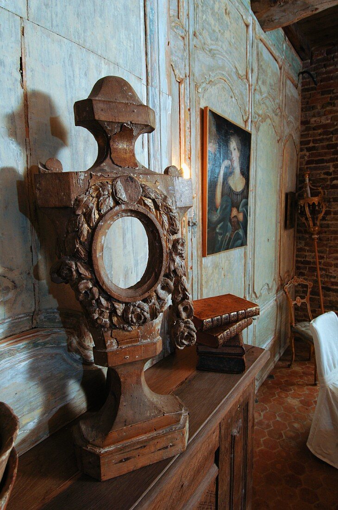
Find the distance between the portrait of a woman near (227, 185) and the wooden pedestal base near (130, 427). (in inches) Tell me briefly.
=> 56.7 in or so.
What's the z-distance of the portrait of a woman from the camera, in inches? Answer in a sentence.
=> It's about 80.0 in away.
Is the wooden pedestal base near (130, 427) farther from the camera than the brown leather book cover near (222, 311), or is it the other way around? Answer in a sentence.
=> The brown leather book cover sits farther back.
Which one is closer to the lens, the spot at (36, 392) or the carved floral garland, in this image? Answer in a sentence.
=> That's the carved floral garland.
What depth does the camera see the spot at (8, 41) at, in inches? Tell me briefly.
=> Around 32.8 in.
